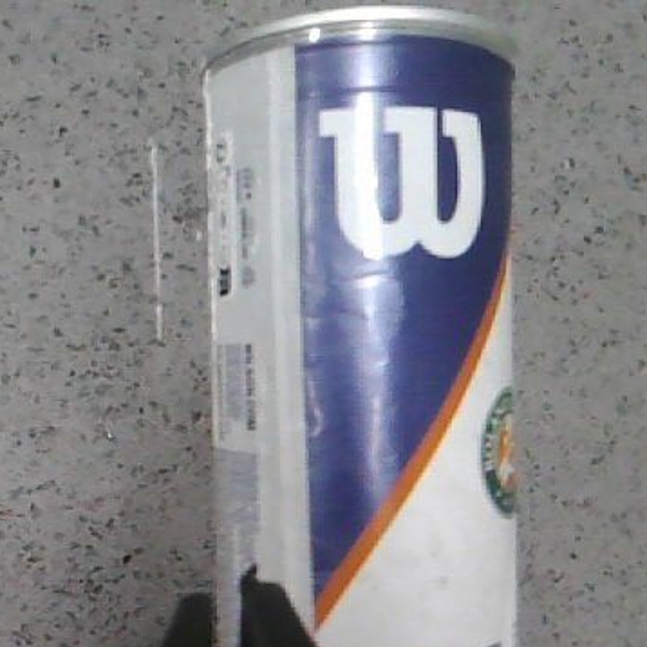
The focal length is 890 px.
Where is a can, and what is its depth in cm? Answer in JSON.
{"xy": [360, 121], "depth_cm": 14.4}
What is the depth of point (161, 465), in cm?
24.9
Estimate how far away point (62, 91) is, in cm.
23.6
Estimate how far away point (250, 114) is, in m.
0.15
